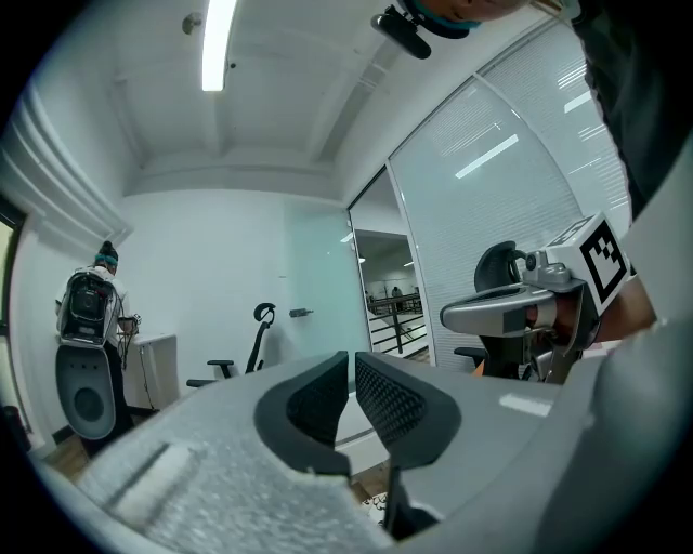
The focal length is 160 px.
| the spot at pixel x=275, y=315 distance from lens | 1.57 metres |
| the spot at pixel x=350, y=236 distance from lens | 2.20 metres |
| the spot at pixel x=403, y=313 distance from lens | 2.92 metres |
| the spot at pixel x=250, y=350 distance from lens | 1.39 metres |
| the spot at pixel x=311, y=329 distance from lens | 1.70 metres |
